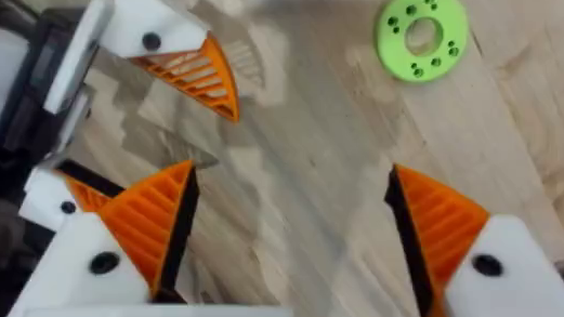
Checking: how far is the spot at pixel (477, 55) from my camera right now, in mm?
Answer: ~407 millimetres
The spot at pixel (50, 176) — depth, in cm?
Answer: ~26.1 centimetres
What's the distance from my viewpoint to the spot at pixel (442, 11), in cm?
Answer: ~37.4 centimetres
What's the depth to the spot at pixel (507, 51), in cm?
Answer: ~40.5 centimetres
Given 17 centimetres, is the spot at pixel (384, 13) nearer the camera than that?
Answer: No
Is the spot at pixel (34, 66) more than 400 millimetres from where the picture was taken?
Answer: No
